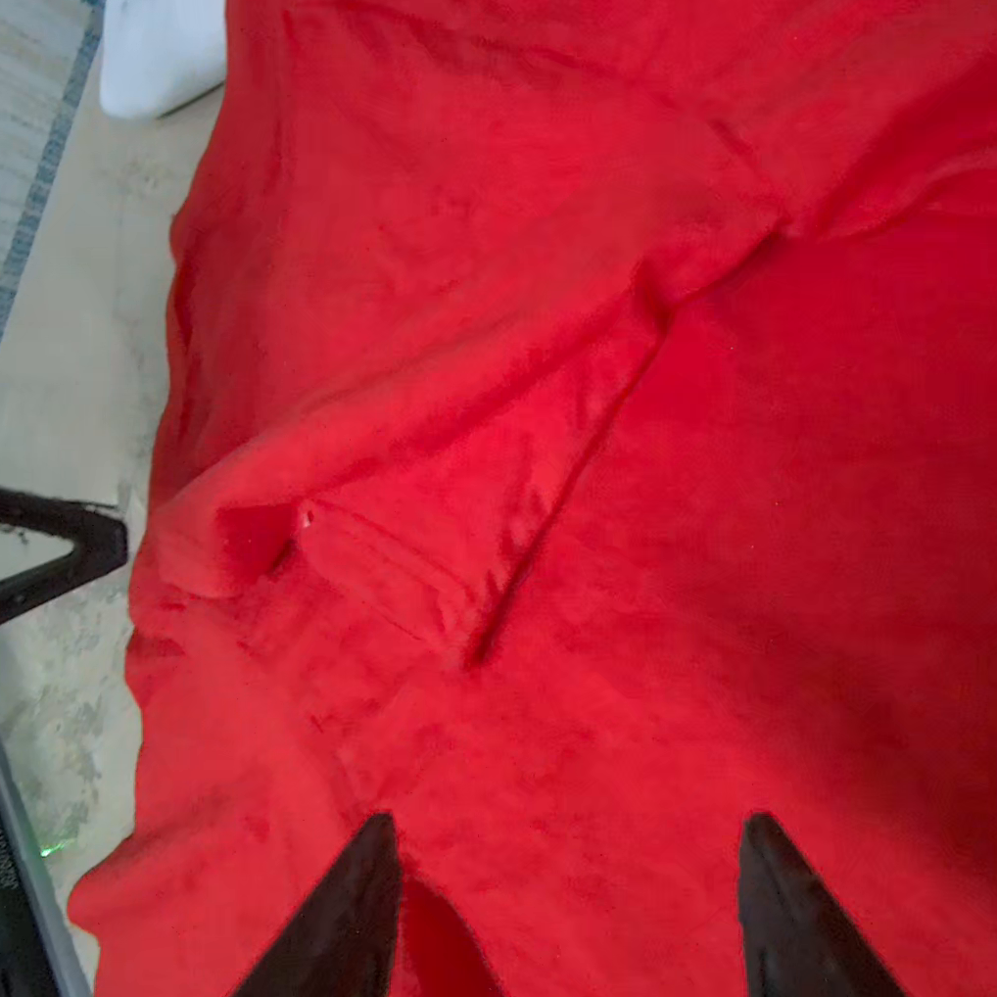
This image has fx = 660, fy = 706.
Question: What is the depth gap between the gripper fingertips and the red cloth @ (845,329), along the approach direction only?
Answer: Close to 0.071 m.

Question: pointing at the red cloth @ (845,329): required horizontal and vertical move
Answer: Shift it 0.058 m to the right and 0.053 m up.

